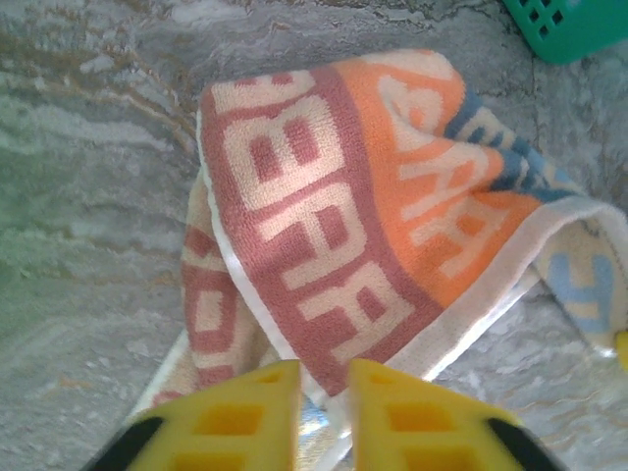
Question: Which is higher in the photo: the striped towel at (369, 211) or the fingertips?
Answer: the striped towel at (369, 211)

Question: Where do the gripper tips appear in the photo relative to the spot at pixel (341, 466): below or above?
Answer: above

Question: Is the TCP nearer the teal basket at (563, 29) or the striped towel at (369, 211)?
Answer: the striped towel

